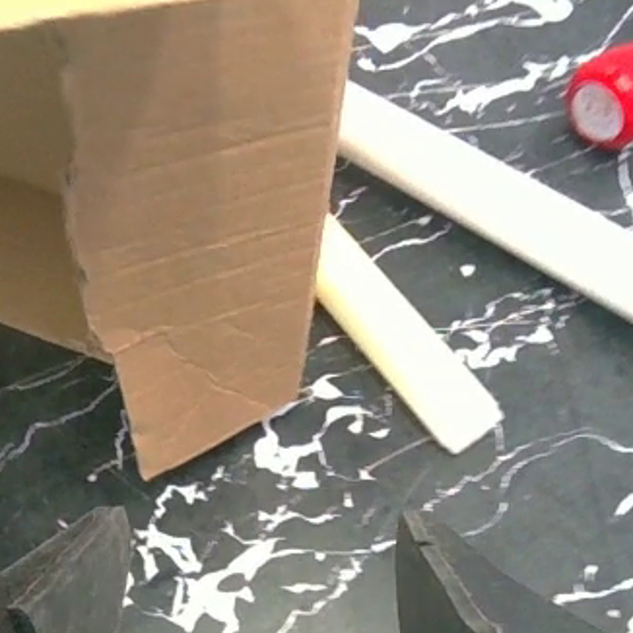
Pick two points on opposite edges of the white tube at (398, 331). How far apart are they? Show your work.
Real size ≈ 2.3 cm
Endpoints: (368, 358), (418, 315)
Size in pixels = √((418 - 368)² + (358 - 315)²) = 66 px
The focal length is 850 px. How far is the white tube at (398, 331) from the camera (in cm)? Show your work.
Distance from the camera = focal length · real size / size in pixels = 850 · 2.3 / 66 = 29.6 cm
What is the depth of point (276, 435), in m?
0.286
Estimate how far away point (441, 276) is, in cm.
31.4
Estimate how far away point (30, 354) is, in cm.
29.5
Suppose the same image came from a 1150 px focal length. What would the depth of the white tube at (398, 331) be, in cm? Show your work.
Distance from the camera = focal length · real size / size in pixels = 1150 · 2.3 / 66 = 40.1 cm
